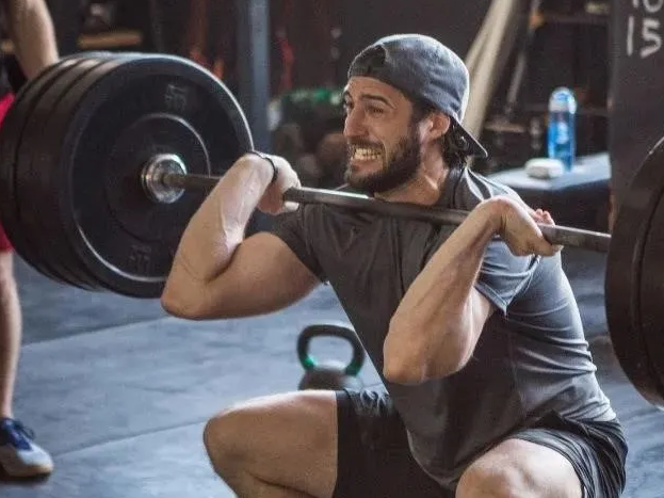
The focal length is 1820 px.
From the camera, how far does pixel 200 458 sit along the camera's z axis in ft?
12.2

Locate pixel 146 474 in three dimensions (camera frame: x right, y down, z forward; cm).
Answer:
(-37, 45, 363)

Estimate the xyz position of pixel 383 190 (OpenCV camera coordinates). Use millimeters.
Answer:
(68, -78, 2431)

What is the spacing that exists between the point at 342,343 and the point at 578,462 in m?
2.44

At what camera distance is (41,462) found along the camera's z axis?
364cm

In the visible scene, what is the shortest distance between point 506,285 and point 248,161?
50cm

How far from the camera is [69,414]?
13.4 feet

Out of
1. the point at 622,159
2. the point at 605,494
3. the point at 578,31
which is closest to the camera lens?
the point at 605,494

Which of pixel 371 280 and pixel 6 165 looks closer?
pixel 371 280

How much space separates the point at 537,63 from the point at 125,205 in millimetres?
3988

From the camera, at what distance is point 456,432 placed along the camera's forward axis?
7.79 feet

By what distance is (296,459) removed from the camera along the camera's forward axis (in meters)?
2.49

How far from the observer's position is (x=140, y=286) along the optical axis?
2956mm

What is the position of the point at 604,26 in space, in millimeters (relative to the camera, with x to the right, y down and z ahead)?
(962, -787, 6385)

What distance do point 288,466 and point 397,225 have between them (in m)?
0.36

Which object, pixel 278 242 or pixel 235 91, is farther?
pixel 235 91

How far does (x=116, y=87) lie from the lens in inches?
114

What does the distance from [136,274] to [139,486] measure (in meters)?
0.74

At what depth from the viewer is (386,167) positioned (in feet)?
7.87

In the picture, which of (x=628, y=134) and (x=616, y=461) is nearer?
(x=616, y=461)

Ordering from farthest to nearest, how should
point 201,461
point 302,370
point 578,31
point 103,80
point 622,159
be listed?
point 578,31 → point 622,159 → point 302,370 → point 201,461 → point 103,80

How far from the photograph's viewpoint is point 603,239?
2.14 m

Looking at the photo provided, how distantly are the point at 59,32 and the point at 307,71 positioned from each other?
1.34m
